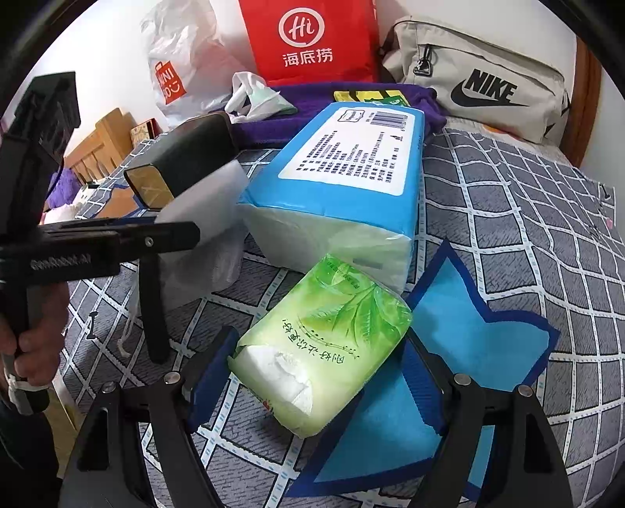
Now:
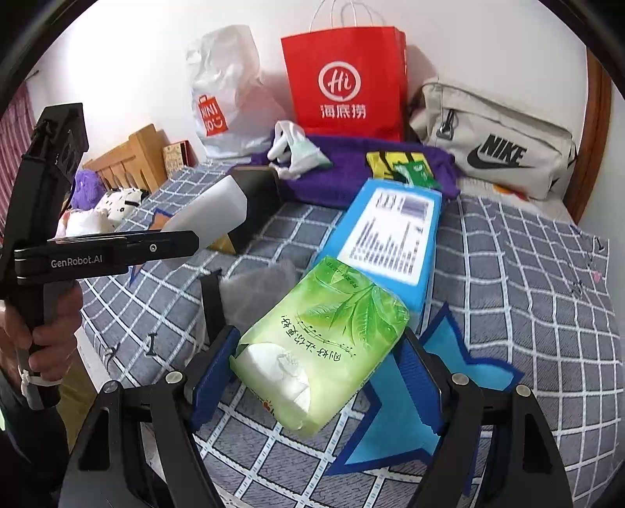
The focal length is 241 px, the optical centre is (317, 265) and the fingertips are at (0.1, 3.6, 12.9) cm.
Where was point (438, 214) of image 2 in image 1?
[421, 136]
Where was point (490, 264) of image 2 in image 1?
[495, 195]
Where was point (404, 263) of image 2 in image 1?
[378, 171]
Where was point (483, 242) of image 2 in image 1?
[482, 172]
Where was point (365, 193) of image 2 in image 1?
[325, 113]
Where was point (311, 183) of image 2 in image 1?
[269, 123]
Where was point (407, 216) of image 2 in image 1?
[380, 126]
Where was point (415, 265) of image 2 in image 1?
[396, 173]
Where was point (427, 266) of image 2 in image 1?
[414, 182]
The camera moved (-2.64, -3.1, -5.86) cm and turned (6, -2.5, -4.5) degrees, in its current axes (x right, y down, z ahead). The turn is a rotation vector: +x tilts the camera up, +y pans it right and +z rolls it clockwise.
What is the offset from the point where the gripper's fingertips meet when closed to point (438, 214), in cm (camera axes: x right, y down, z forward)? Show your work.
Same point in image 1: (421, 136)
Lens distortion: too large to triangulate
Estimated depth ≈ 21.0 cm
Right of the camera ≈ 11.8 cm
Down from the camera ≈ -5.0 cm
From the fingertips = (right, down, depth) - fingertips = (11.8, -5.0, 21.0) - (0.1, 3.6, 12.9) = (11.7, -8.6, 8.1) cm
Would the fingertips close on that exact spot? no
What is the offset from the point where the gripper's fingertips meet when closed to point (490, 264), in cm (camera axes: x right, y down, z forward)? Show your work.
Same point in image 1: (495, 195)
Lens distortion: too large to triangulate
Estimated depth ≈ 21.8 cm
Right of the camera ≈ 19.3 cm
Down from the camera ≈ -0.1 cm
From the fingertips = (right, down, depth) - fingertips = (19.3, -0.1, 21.8) - (0.1, 3.6, 12.9) = (19.2, -3.7, 8.9) cm
Would the fingertips close on that exact spot? no
